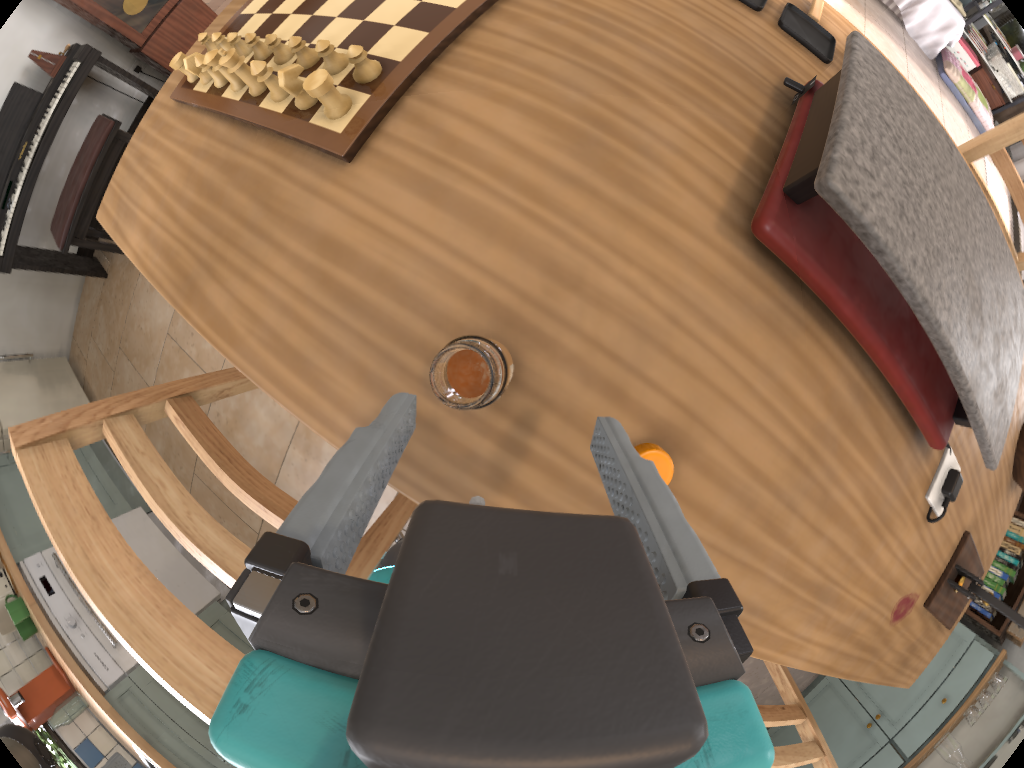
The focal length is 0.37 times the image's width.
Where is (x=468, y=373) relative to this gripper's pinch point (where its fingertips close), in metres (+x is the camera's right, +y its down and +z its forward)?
(-0.024, -0.024, 0.066)

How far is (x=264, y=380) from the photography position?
293 millimetres

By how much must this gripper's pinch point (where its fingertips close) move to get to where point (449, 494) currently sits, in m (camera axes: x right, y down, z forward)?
(-0.048, 0.073, 0.126)

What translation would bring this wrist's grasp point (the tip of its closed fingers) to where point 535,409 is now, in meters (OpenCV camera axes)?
(0.021, 0.002, 0.116)

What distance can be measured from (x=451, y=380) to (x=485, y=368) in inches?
0.90

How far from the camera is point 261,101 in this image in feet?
0.825

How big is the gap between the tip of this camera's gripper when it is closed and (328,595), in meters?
0.122

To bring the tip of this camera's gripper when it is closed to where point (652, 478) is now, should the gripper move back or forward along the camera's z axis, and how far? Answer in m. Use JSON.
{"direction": "back", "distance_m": 0.049}

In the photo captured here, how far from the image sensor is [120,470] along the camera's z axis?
3.799 ft

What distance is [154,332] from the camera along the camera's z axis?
1.096 metres

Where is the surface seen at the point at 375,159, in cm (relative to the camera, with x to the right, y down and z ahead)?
(-11.8, -19.5, 27.0)

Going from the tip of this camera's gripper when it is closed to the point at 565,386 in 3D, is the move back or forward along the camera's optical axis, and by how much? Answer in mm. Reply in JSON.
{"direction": "forward", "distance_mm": 114}

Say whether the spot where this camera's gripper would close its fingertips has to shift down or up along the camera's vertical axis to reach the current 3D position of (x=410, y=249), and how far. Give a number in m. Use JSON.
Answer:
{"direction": "up", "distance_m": 0.124}

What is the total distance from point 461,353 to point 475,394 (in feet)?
0.089

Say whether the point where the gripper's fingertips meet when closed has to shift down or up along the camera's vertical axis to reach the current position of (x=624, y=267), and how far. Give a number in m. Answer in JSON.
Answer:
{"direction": "up", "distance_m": 0.107}

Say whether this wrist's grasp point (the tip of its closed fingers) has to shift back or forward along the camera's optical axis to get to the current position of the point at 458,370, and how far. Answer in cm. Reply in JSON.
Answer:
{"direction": "forward", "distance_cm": 6.5}

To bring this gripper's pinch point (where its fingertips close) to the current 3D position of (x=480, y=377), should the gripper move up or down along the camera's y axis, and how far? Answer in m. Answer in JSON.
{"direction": "up", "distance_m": 0.021}

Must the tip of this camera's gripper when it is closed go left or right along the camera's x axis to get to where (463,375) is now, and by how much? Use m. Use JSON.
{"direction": "left", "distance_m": 0.027}

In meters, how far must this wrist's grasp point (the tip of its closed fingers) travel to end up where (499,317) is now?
0.130

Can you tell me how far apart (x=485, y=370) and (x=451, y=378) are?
2.2 cm
